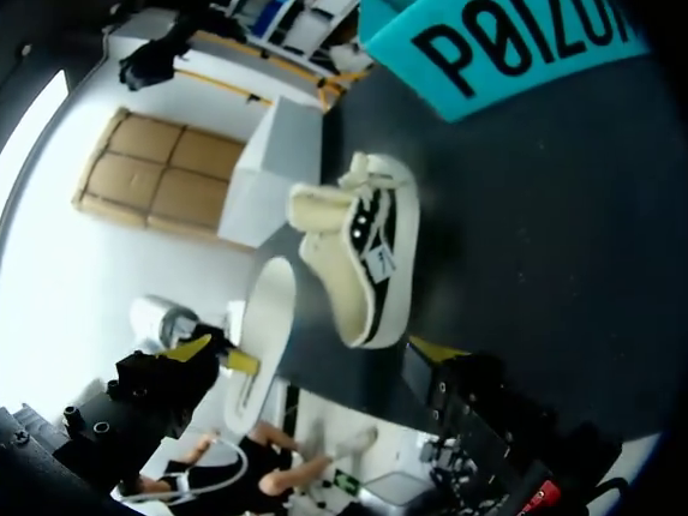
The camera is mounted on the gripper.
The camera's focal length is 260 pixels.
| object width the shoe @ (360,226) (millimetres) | 138 |
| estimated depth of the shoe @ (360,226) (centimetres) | 25.6 |
